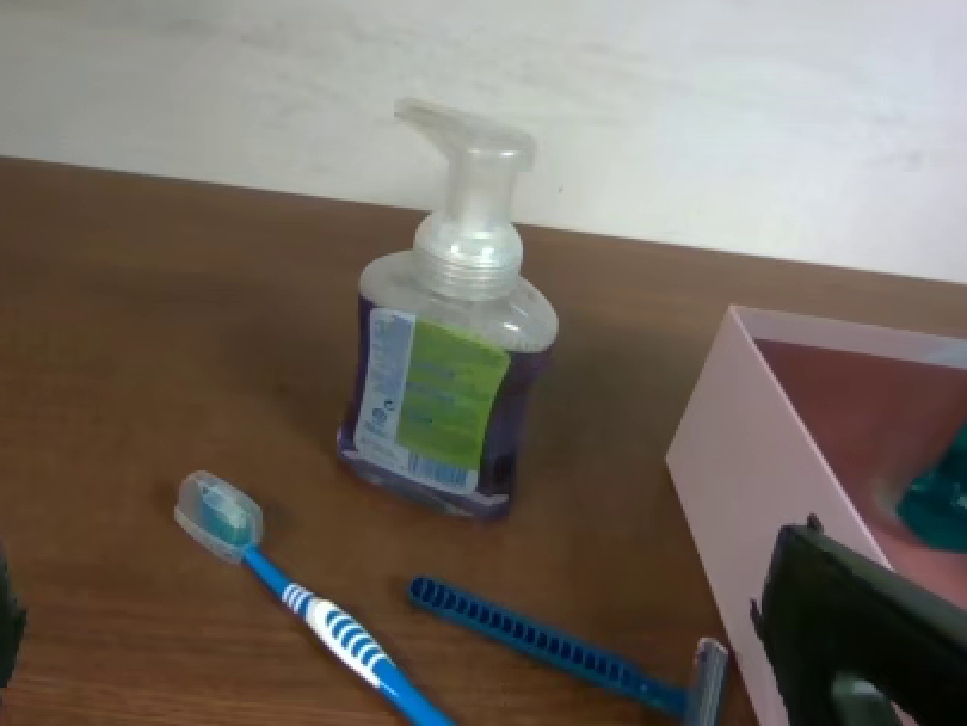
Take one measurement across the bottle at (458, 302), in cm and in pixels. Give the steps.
Physical span ≈ 16.4 cm
Edge pixels: (417, 497), (497, 124)
Span in the image = √((497 − 417)² + (497 − 124)²) = 381 px
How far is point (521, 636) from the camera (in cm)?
28.7
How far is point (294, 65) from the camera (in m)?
0.59
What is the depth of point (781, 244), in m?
0.64
